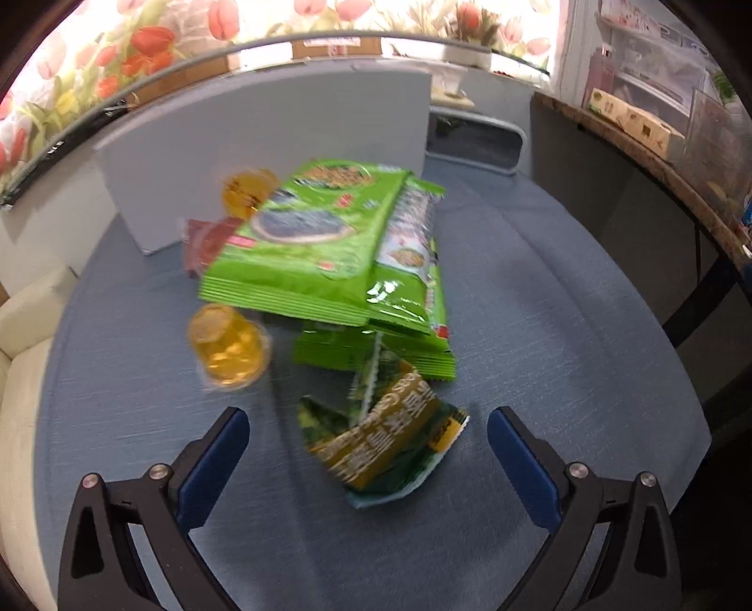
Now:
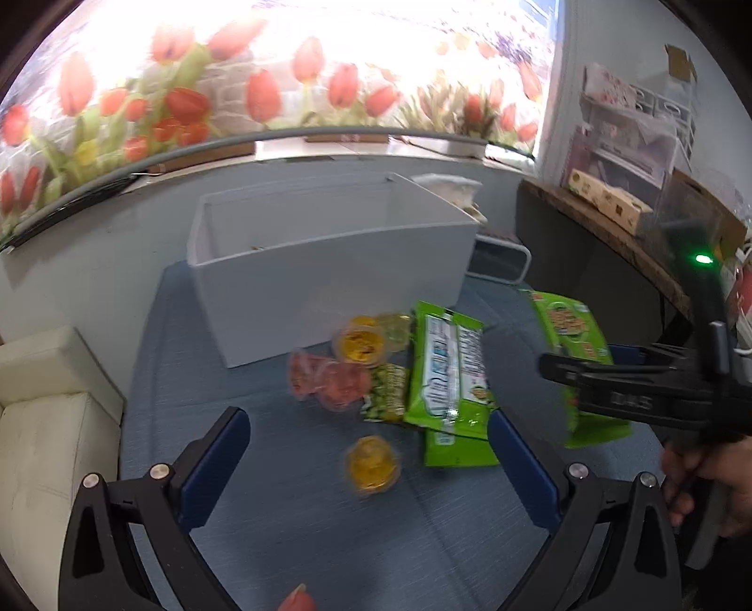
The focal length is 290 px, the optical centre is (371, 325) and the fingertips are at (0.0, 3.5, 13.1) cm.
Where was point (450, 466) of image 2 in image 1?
[339, 370]
